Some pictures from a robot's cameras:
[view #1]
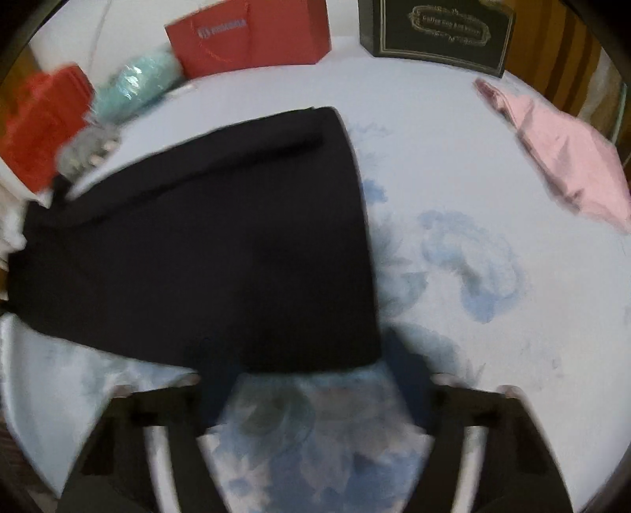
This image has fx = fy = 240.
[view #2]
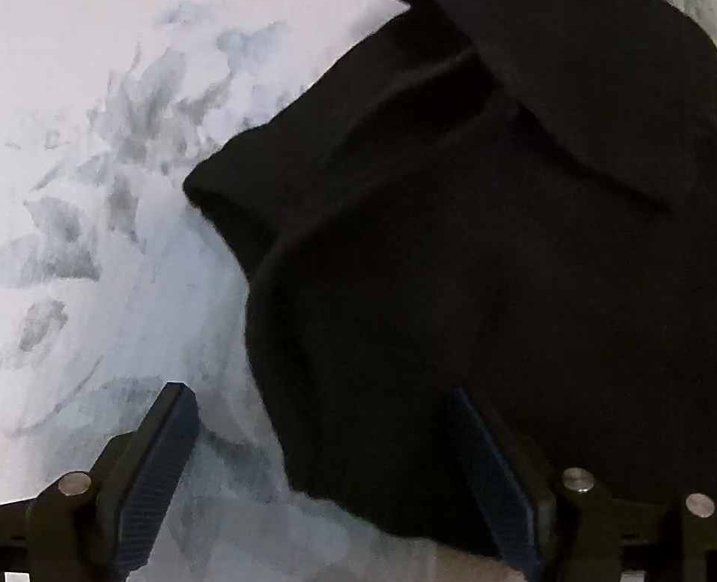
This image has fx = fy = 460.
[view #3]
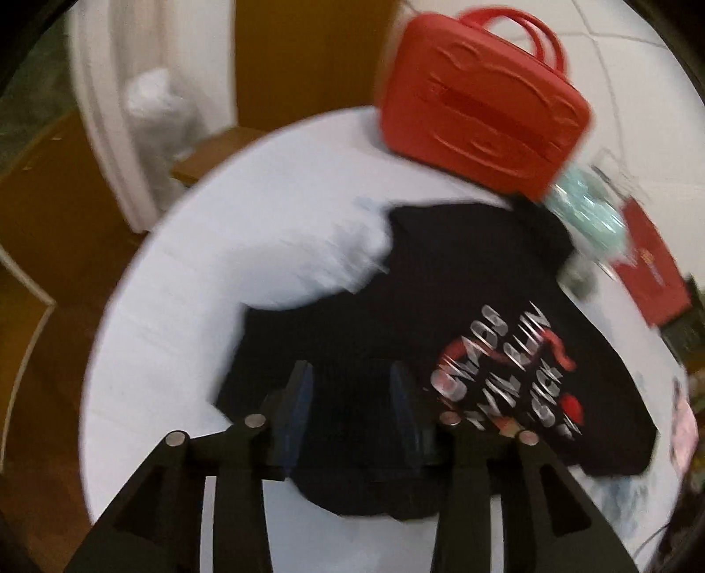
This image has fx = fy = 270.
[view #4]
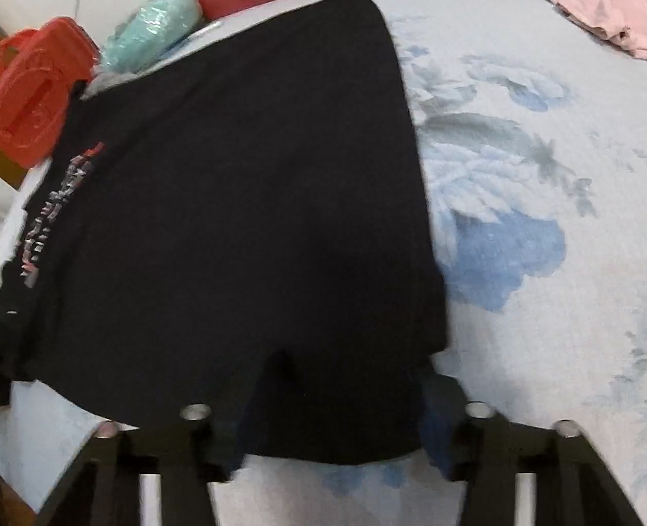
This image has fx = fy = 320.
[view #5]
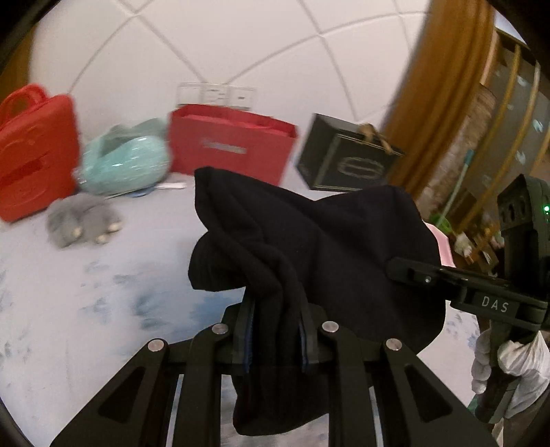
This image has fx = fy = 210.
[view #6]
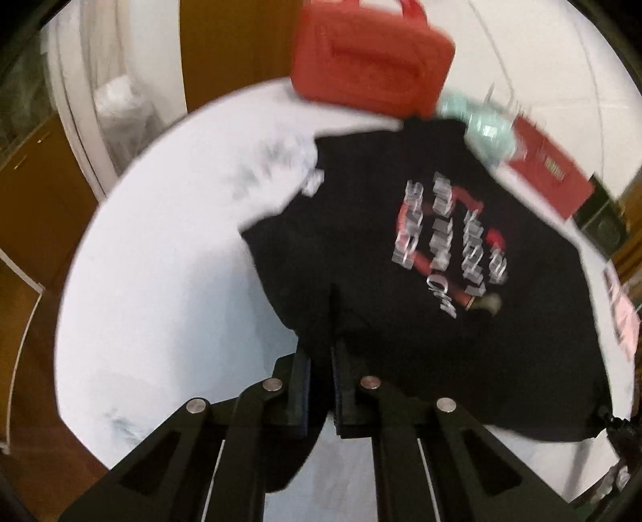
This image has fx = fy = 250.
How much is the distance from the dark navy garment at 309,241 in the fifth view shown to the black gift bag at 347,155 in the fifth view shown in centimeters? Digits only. 43.6
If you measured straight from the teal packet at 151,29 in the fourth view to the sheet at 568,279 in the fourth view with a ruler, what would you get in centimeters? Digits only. 58.4
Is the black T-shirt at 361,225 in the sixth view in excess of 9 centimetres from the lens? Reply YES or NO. YES
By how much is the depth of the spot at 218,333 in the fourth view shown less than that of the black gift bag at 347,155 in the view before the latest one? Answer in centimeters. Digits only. 33.0
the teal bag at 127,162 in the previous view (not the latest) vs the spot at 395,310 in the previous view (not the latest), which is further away teal bag at 127,162 in the previous view (not the latest)
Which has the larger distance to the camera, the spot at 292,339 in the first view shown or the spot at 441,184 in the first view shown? spot at 441,184 in the first view shown
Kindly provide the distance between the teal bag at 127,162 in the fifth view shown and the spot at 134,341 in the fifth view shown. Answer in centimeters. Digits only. 31.9
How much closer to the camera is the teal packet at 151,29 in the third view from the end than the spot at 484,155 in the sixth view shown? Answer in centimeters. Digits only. 5.7
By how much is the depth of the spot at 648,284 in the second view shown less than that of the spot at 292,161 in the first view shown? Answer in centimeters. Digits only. 4.2
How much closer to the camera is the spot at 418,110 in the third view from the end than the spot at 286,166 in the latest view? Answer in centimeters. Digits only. 9.3
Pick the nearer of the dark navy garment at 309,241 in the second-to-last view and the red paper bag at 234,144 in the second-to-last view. dark navy garment
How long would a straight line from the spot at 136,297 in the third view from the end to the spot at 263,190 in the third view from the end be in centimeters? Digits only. 10.4
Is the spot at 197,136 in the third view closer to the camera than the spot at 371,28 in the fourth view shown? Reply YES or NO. NO
